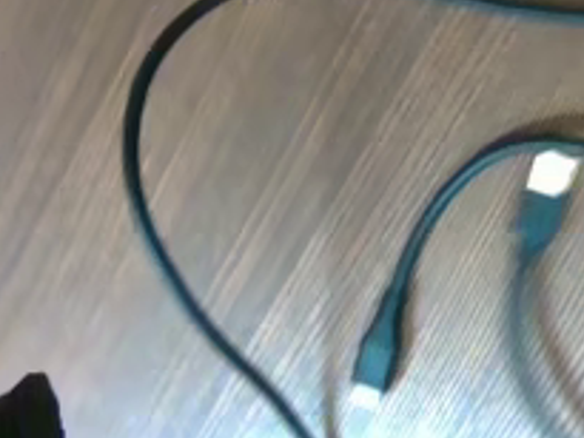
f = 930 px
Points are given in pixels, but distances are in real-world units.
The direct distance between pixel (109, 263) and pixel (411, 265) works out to 15.1 cm.
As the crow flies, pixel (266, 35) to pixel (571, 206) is 14.1 cm.
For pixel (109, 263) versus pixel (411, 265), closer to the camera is pixel (411, 265).
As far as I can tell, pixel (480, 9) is 31.8 cm from the camera.
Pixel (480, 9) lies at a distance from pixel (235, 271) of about 15.2 cm.
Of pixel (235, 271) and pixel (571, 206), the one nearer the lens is pixel (571, 206).
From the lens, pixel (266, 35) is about 37.3 cm away.
